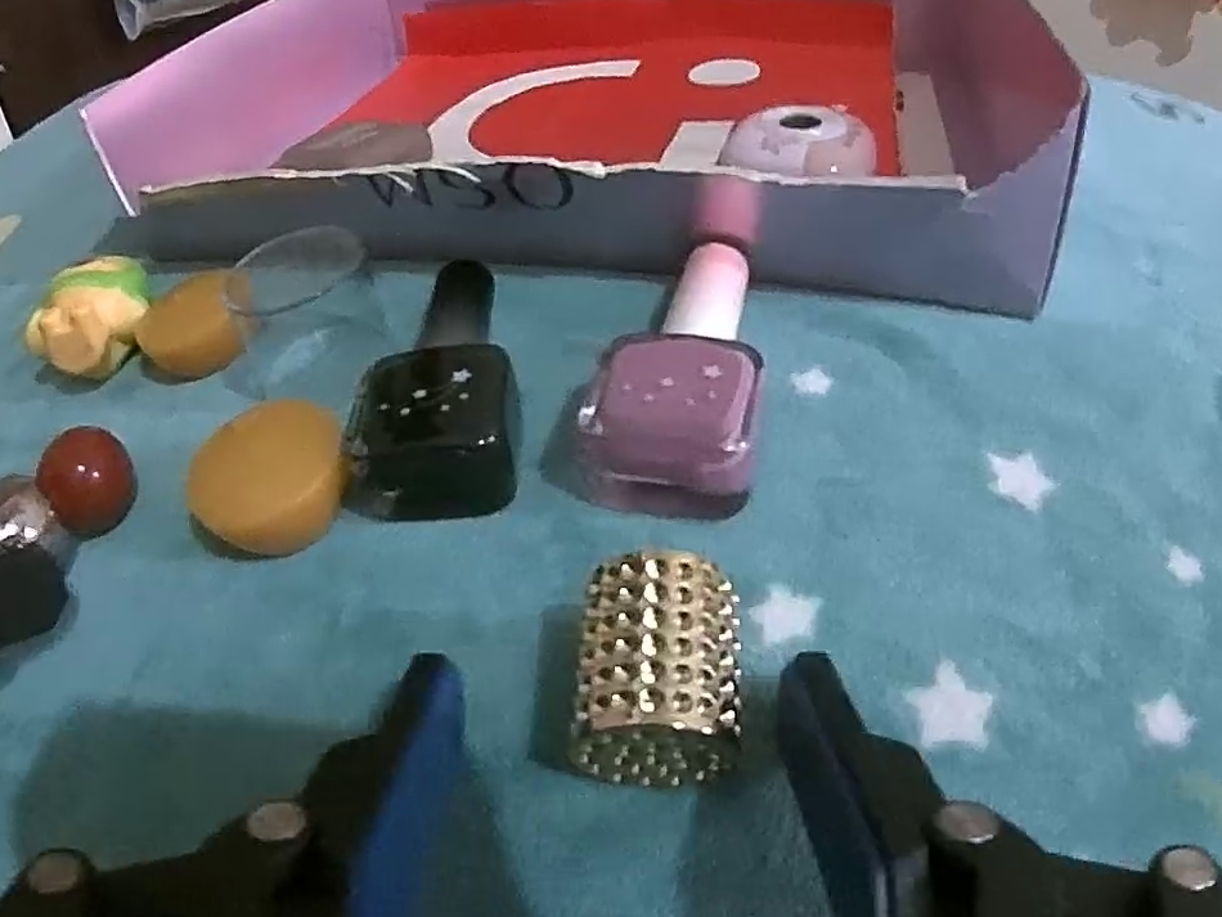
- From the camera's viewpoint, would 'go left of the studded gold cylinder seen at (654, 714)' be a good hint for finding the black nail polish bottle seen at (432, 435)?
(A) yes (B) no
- A
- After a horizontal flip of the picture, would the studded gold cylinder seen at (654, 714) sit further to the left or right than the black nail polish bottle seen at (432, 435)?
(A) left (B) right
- A
